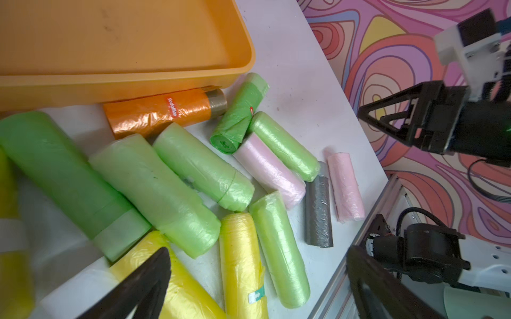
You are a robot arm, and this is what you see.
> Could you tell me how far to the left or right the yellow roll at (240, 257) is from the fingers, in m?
left 0.019 meters
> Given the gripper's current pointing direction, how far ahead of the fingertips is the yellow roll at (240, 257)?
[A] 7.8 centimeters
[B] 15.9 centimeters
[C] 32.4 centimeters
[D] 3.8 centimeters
A
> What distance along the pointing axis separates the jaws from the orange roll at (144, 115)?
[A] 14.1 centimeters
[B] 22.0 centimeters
A
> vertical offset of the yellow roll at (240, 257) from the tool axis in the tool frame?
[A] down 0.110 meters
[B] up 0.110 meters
A
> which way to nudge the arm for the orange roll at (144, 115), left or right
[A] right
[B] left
B
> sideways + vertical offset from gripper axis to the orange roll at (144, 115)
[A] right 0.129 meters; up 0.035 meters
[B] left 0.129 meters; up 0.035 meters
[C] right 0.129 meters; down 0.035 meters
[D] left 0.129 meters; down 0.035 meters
B
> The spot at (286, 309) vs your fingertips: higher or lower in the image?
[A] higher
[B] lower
B
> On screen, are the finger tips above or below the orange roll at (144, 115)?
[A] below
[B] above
A
